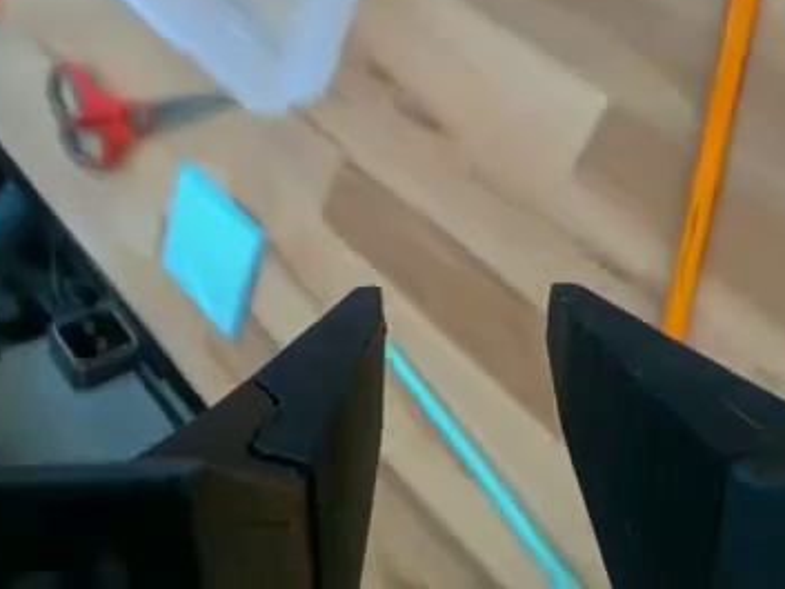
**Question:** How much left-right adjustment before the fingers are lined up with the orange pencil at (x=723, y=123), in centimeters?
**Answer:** 9.1 centimeters to the right

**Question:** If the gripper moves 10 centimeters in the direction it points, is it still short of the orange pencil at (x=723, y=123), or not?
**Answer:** Yes

